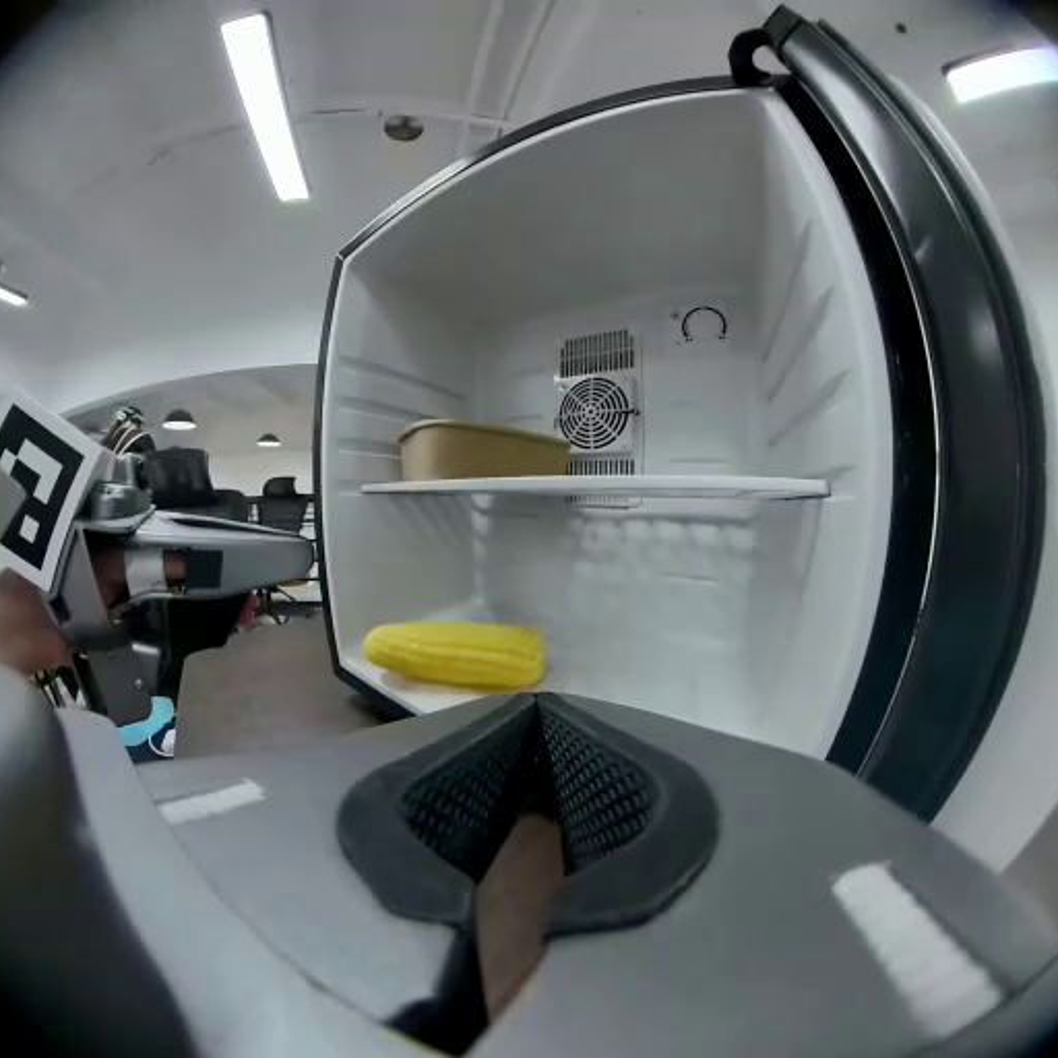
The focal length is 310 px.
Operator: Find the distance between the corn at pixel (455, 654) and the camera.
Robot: The corn at pixel (455, 654) sits about 23.0 centimetres away.
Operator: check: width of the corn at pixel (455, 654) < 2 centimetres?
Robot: no
